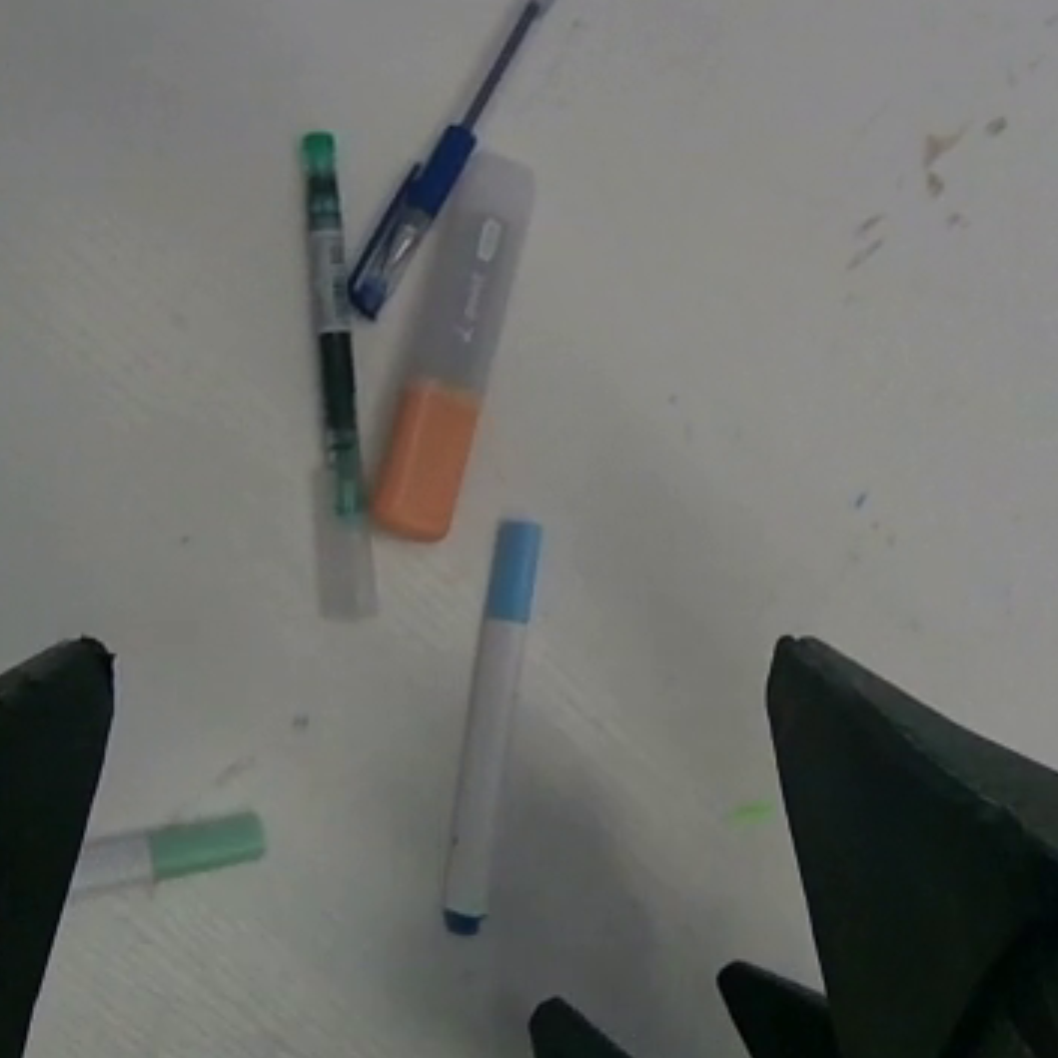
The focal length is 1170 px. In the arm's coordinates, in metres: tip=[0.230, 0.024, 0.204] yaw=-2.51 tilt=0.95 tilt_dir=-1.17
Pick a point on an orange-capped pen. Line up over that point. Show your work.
Orange-capped pen: at (484, 223)
Spot straight below the gripper: (259, 605)
Error right in the picture ≈ 0.065 m
Error up in the picture ≈ 0.116 m
Picture right, in the arm's axes = (cos(yaw), sin(yaw)) = (cos(-2.51), sin(-2.51)) = (-0.807, -0.590)
Picture up, in the arm's axes = (-sin(yaw), cos(yaw)) = (0.590, -0.807)
Move = error right × picture right + error up × picture up = 0.065 × (-0.807, -0.590) + 0.116 × (0.590, -0.807) = (0.016, -0.132) m
New position = tip + move = (0.230, 0.024) + (0.016, -0.132) = (0.246, -0.108) m
Distance to move = √(0.016² + (-0.132)²) = 0.133 m
Lined up before the move (within 0.02 m)? 0.133 ≥ 0.02, so no
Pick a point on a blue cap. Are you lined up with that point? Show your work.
Blue cap: at (520, 537)
Spot straight below the gripper: (259, 605)
Error right in the picture ≈ 0.078 m
Error up in the picture ≈ 0.020 m
Picture right, in the arm's axes = (cos(yaw), sin(yaw)) = (cos(-2.51), sin(-2.51)) = (-0.807, -0.590)
Picture up, in the arm's axes = (-sin(yaw), cos(yaw)) = (0.590, -0.807)
Move = error right × picture right + error up × picture up = 0.078 × (-0.807, -0.590) + 0.020 × (0.590, -0.807) = (-0.051, -0.062) m
New position = tip + move = (0.230, 0.024) + (-0.051, -0.062) = (0.179, -0.038) m
Distance to move = √((-0.051)² + (-0.062)²) = 0.080 m
Lined up (within 0.02 m)? 0.080 ≥ 0.02, so no
